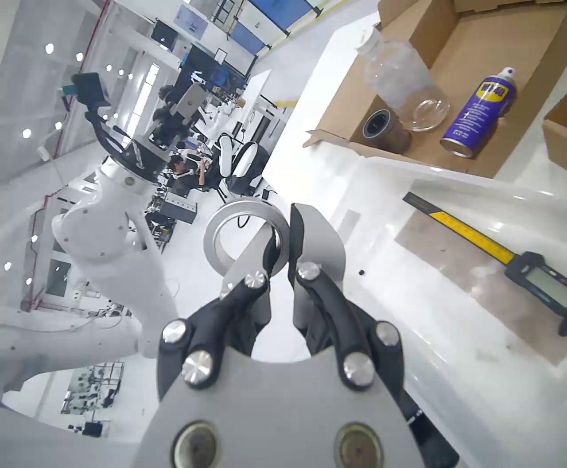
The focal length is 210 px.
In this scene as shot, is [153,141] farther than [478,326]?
Yes

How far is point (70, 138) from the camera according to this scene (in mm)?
4657

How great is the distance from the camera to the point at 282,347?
1.53 meters

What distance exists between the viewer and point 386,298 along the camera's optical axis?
31.6 cm

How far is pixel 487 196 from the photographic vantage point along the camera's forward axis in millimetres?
247

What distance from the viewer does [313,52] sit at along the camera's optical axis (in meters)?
2.98

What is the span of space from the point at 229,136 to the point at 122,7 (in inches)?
203.84

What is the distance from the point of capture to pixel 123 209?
300 millimetres

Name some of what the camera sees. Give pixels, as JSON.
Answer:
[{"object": "metal ring", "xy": [242, 210]}]

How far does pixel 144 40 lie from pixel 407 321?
7450 millimetres

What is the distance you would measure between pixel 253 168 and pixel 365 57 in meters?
2.39

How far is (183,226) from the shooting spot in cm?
560.1

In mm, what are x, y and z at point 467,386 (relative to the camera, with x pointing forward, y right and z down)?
(209, 200, 173)

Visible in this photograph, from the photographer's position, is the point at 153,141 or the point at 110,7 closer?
the point at 153,141

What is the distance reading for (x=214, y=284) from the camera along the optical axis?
2.77m

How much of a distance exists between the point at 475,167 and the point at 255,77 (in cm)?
301.5

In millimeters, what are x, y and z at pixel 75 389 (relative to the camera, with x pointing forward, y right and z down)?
(3603, -3966, 3131)

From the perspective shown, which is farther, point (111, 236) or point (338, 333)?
point (111, 236)
